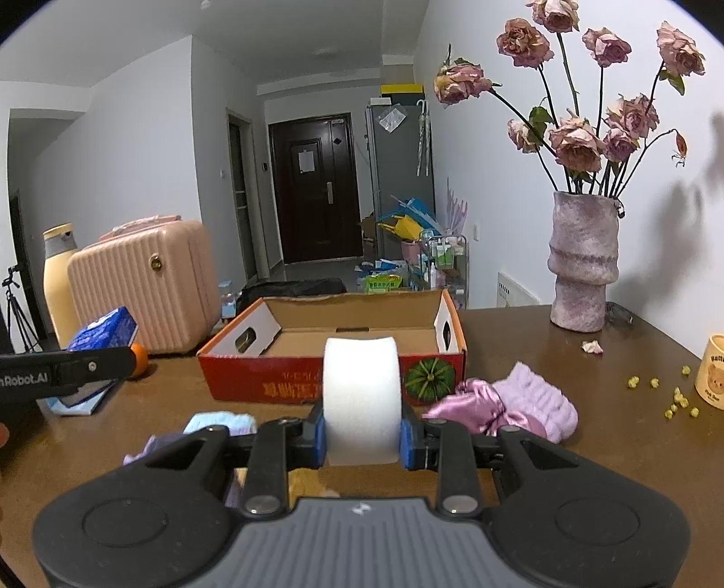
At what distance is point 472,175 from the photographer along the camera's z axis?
1.720 metres

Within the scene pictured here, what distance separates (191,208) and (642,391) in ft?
9.790

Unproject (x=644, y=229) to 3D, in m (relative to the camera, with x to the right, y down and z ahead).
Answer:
(0.590, -0.204, 0.500)

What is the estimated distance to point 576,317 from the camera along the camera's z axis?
1.657 ft

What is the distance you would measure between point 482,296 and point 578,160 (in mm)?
1556

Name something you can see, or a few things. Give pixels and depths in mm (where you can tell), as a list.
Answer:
- light blue cloth (222, 419)
- lilac plush band (539, 398)
- pink satin scrunchie (475, 407): 285 mm
- box (294, 376): 386 mm

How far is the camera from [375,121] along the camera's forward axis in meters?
2.597

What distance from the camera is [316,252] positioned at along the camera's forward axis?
4.836m

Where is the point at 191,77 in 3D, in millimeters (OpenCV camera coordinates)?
(-1453, -2119, 1991)

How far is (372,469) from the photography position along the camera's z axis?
29.9cm

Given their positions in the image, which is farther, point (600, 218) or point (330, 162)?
point (330, 162)

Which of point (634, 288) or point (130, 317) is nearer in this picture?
point (130, 317)

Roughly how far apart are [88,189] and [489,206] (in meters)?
3.451

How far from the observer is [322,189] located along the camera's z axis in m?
4.490

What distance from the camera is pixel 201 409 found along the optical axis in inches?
16.03

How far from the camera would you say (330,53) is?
9.678 feet

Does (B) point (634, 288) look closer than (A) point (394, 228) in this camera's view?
Yes

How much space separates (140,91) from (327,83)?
2669 millimetres
